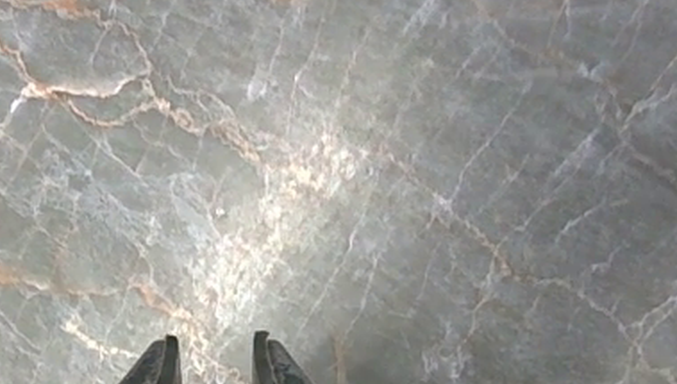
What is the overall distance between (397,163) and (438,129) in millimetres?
12

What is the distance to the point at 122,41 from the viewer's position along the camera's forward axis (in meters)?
0.207

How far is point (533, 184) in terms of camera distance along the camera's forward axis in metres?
0.177

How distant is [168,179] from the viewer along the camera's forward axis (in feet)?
0.653

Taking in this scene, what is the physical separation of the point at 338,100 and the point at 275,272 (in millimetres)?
44

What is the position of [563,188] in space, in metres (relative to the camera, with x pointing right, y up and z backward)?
(0.047, 0.000, -0.175)

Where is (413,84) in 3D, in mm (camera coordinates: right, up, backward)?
(16, 24, -186)

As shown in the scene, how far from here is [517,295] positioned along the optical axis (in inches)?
6.88

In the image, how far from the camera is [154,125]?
0.662ft

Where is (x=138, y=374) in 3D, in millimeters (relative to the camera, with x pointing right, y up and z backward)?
(-31, -29, -116)

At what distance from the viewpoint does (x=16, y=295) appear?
0.208 m

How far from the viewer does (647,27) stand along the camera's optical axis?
17.4 cm

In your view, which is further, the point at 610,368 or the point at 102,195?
the point at 102,195

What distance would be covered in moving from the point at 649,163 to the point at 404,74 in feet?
0.181

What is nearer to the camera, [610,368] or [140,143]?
[610,368]

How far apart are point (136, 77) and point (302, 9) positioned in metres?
0.048

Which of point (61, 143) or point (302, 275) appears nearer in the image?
point (302, 275)

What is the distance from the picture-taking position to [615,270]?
0.170m

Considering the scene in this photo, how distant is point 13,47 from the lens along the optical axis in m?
0.216

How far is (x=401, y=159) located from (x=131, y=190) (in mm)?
72
